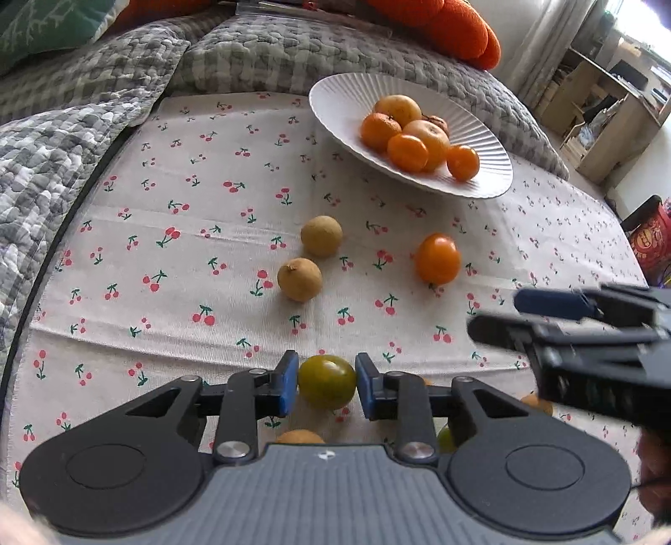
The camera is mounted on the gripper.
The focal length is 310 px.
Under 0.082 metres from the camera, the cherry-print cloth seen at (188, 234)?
no
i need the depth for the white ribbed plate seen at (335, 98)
10.7 inches
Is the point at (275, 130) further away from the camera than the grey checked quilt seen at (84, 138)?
yes
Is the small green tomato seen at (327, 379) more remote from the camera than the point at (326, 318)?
no
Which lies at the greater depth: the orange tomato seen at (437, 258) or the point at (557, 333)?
the orange tomato seen at (437, 258)
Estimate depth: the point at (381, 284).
8.3 inches
